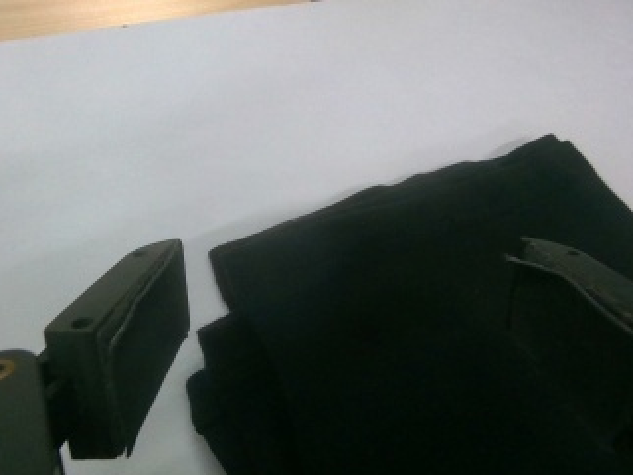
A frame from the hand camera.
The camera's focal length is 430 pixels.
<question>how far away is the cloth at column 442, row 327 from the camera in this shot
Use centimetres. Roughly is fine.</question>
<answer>Around 16cm.</answer>
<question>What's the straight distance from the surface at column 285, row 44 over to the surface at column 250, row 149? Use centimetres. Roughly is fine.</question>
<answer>Around 8cm.</answer>
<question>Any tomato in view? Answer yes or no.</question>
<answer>No.</answer>
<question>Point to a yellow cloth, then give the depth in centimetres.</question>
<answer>Yellow cloth not found.</answer>
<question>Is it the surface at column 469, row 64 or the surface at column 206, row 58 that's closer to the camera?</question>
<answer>The surface at column 206, row 58.</answer>
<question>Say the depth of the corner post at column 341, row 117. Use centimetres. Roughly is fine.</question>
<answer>No corner post in this image.</answer>
